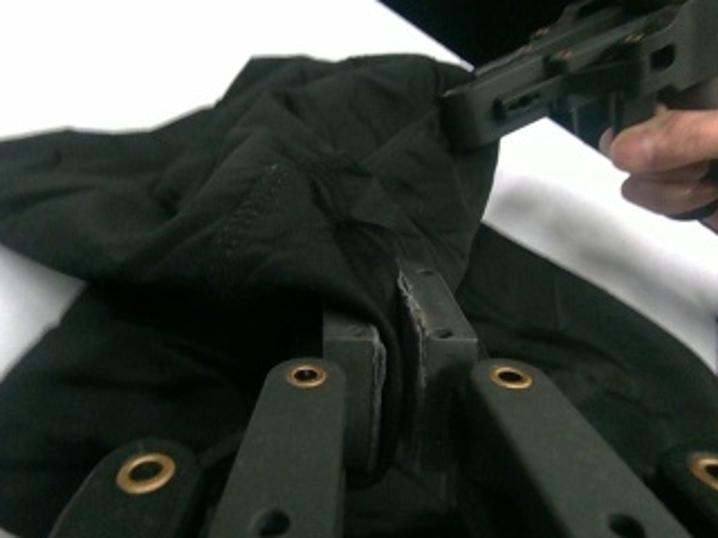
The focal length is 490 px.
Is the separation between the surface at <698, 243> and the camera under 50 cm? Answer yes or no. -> yes
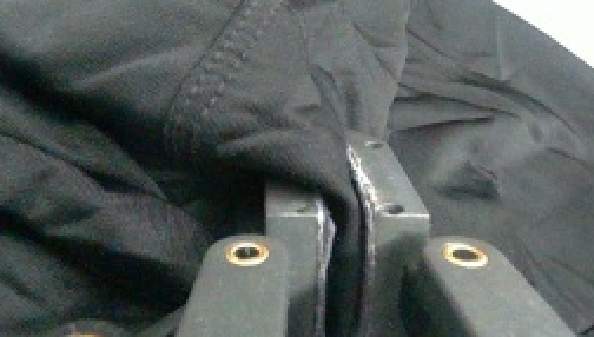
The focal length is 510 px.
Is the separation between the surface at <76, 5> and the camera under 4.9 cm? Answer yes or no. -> no
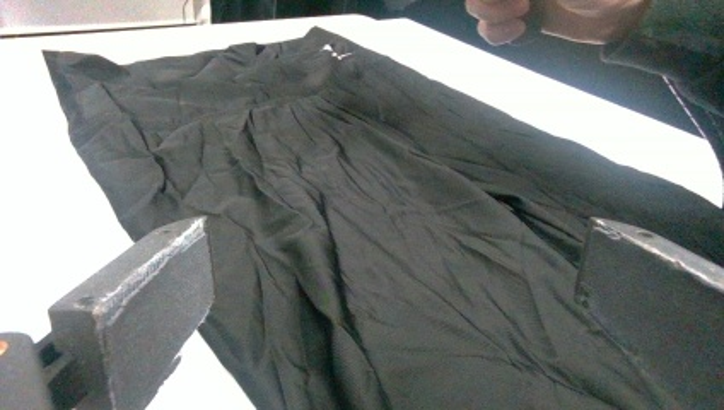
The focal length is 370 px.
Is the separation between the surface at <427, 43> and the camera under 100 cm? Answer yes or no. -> yes
